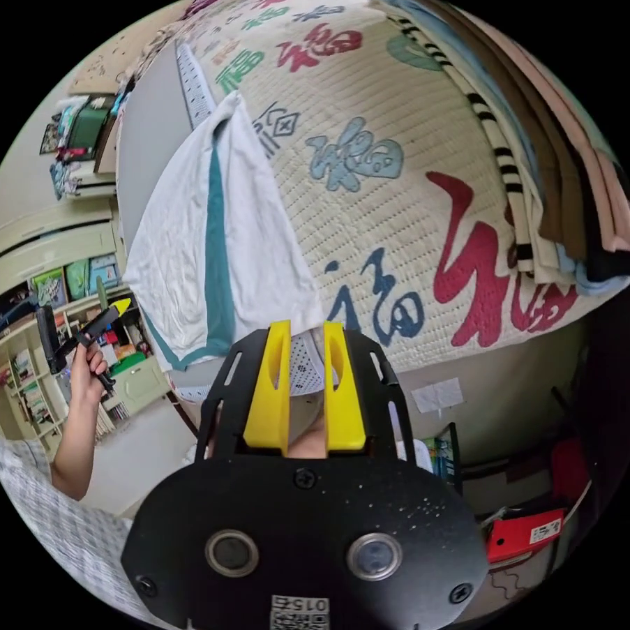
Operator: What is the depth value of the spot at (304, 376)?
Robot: 10.5 inches
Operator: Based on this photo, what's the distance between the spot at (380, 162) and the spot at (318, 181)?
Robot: 2.7 inches
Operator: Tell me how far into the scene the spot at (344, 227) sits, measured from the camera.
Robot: 7.7 inches
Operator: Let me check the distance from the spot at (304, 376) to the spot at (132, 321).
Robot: 115.2 inches
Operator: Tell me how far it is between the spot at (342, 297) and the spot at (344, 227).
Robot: 3.0 inches
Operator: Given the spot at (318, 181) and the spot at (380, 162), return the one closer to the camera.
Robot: The spot at (380, 162)
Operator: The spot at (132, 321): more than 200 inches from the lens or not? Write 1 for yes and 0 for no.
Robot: 0
